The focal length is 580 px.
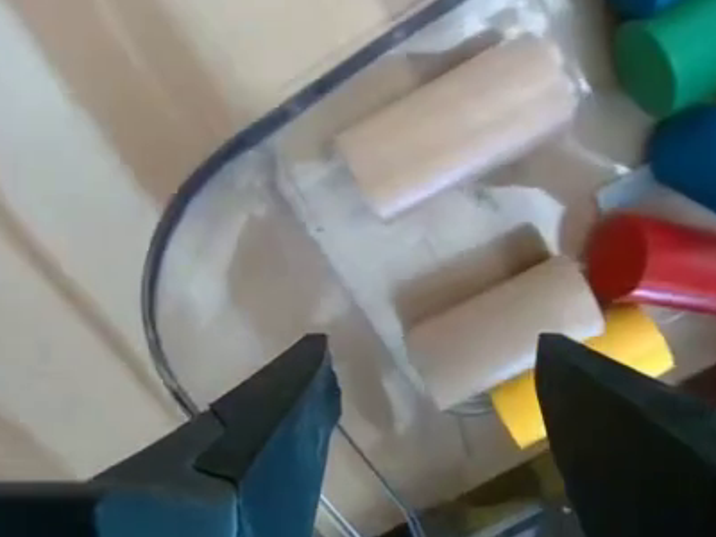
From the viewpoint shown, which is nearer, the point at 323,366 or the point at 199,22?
the point at 323,366

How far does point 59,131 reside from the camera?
0.171m

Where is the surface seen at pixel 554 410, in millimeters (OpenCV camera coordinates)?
(33, 24, 96)

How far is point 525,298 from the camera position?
0.195 m

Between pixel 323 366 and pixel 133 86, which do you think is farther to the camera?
pixel 133 86

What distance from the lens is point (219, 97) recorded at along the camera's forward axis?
0.563ft

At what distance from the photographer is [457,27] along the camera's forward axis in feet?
0.555

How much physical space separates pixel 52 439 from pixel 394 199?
155 mm

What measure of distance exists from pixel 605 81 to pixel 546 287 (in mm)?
69

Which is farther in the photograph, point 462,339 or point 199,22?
point 462,339

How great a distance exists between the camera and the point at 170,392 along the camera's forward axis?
214mm

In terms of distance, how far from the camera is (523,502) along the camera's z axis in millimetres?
240

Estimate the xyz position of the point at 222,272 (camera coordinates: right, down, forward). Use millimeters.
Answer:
(-44, 1, 196)

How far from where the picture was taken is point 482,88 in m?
0.159

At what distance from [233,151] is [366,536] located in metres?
0.178

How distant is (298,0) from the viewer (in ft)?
0.532

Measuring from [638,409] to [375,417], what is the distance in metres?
0.165
